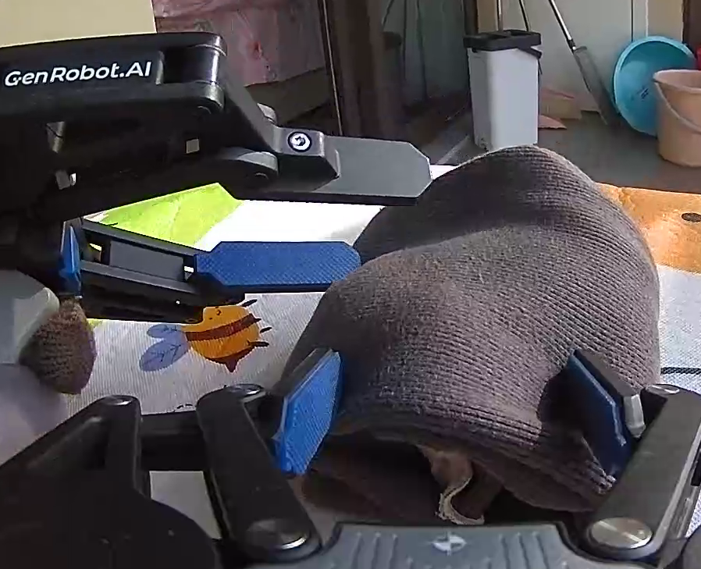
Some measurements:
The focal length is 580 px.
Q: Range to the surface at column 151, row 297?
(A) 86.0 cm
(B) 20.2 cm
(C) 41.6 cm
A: B
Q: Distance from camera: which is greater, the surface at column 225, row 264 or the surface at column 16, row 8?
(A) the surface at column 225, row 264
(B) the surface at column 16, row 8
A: B
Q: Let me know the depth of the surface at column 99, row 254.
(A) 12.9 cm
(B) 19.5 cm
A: B
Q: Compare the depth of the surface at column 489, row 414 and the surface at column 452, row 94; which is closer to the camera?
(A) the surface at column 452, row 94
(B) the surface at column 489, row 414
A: B
